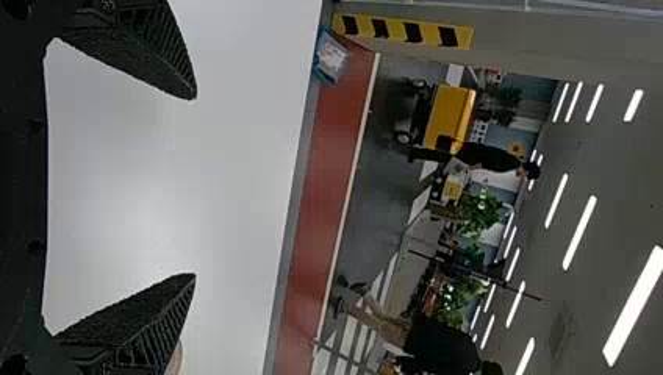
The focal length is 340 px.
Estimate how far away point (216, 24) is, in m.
0.289
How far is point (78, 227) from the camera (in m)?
0.235
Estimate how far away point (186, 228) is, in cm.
32.9
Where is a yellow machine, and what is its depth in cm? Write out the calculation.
Pixel: (435, 128)
Edges: (428, 147), (442, 84)
Size in the image = √((442 − 428)² + (147 − 84)²) = 65 px
Real size ≈ 70.1 cm
Depth = focal length × real size ÷ size in the image = 340 × 70.1 ÷ 65 = 366.7 cm
